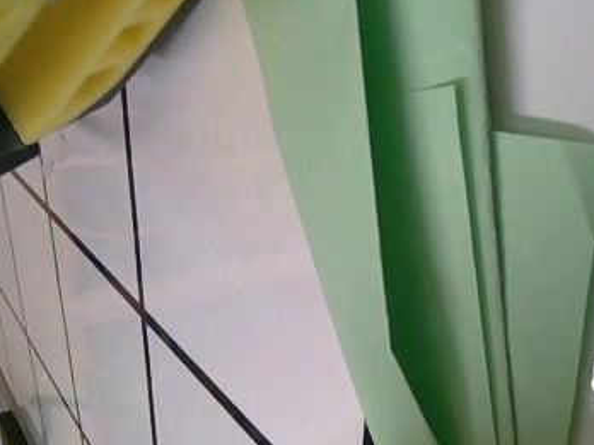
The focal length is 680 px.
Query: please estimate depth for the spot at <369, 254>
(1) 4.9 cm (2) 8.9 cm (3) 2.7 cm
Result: 2
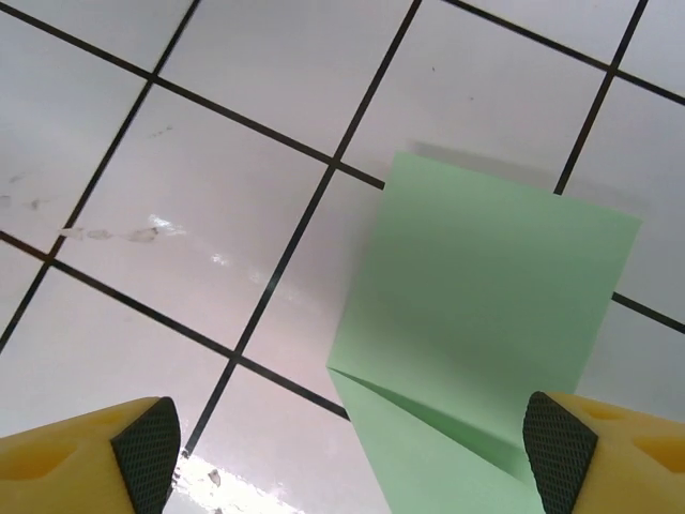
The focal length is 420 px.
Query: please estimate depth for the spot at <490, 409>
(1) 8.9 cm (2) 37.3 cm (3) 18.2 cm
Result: 3
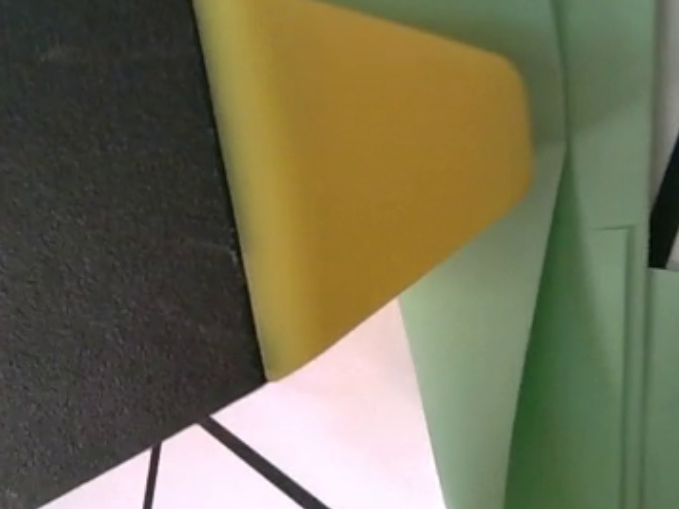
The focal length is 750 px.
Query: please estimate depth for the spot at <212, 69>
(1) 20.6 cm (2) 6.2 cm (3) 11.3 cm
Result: 2
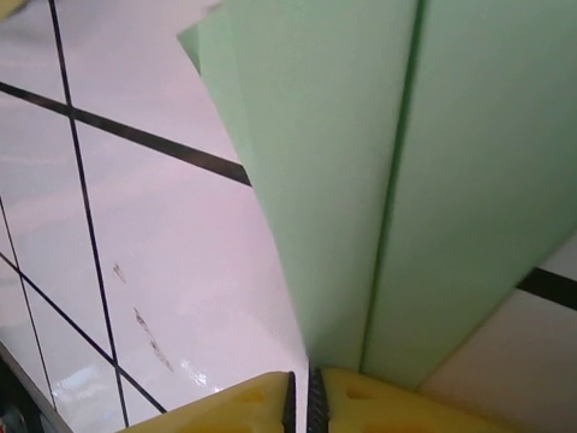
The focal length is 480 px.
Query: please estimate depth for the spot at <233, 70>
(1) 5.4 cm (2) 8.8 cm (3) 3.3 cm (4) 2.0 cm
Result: 2
